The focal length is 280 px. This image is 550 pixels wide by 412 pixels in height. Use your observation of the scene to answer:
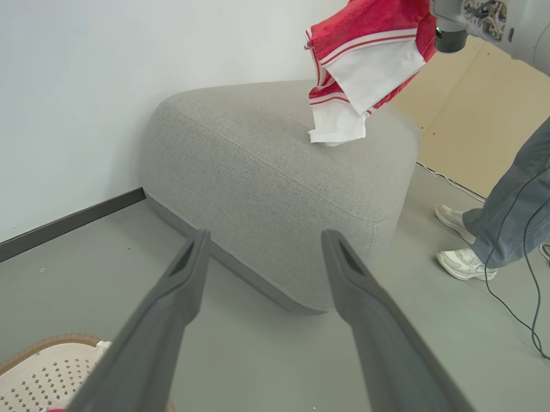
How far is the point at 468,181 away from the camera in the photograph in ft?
5.938

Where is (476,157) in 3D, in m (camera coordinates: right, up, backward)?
(1.254, 0.304, -1.733)

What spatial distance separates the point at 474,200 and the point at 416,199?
1.955ft

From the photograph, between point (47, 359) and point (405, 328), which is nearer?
point (405, 328)

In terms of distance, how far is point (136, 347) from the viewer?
0.061 meters

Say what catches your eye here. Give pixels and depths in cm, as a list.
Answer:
- grey seat [272, 166]: 49.9 cm

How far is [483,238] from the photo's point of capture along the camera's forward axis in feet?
3.332

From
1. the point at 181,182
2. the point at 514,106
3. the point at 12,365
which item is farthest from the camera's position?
the point at 514,106

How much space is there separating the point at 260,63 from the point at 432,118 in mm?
1364

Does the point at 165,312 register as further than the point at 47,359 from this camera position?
No

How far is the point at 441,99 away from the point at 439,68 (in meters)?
0.184

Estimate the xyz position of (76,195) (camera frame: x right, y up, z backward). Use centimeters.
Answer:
(-43.7, 2.3, -60.6)

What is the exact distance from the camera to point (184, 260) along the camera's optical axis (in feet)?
0.299

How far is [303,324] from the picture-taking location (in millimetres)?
663

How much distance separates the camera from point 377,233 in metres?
0.484

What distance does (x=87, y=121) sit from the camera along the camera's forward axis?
52.6 centimetres

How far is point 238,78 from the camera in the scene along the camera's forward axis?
33.06 inches

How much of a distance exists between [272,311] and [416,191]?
4.032 ft
